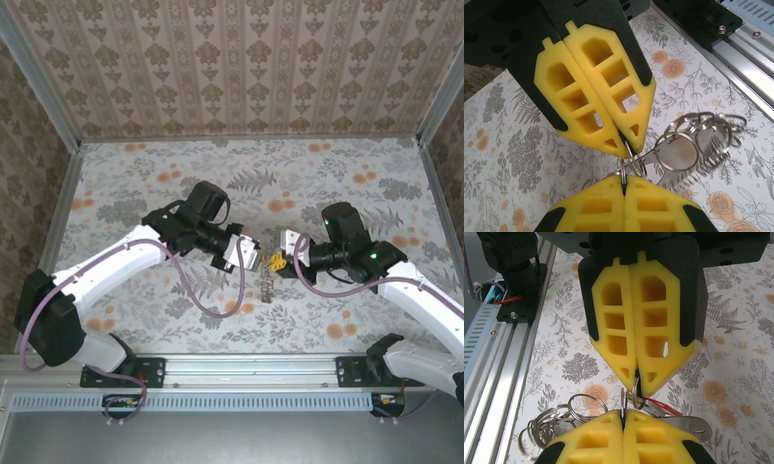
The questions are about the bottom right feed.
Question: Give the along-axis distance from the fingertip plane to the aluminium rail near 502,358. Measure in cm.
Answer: 22.5 cm

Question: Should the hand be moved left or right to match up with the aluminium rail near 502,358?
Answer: Left

